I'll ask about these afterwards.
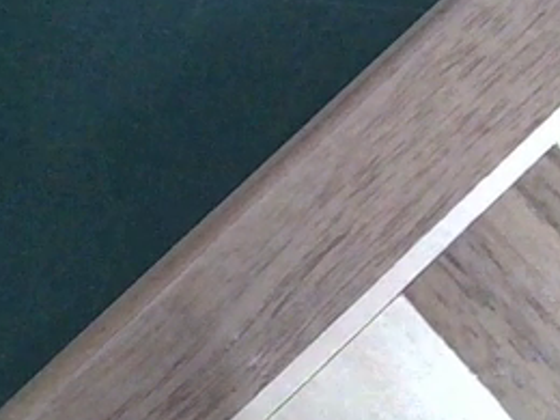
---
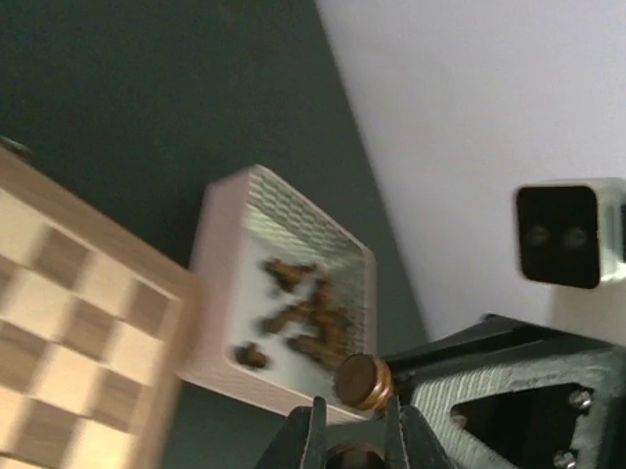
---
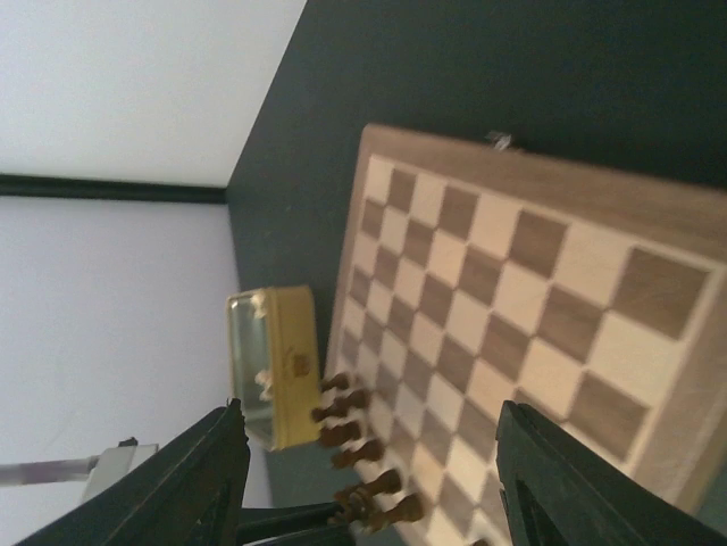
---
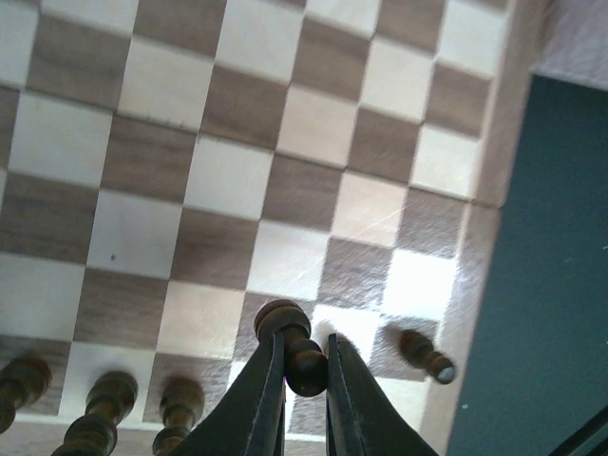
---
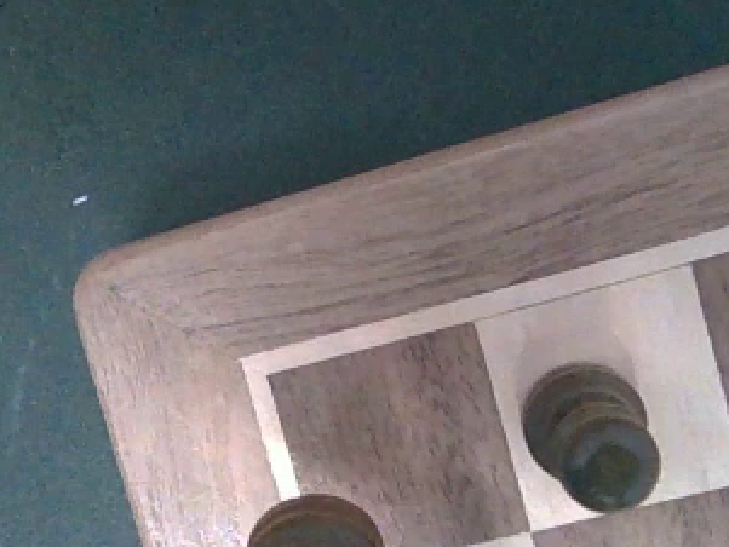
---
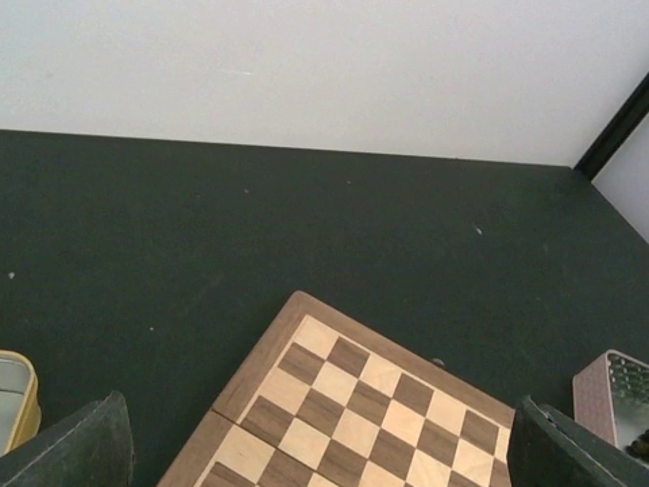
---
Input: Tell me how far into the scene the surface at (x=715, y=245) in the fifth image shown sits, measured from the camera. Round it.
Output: 5 inches
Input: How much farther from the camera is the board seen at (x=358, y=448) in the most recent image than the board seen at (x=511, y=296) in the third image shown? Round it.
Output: 6 inches
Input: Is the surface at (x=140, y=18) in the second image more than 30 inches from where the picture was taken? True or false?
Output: False
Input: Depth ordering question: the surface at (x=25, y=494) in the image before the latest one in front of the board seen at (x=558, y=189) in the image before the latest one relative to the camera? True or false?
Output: False
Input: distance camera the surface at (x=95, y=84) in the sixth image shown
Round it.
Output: 22 inches
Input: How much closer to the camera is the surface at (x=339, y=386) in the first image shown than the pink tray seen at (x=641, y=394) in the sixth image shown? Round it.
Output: 17 inches
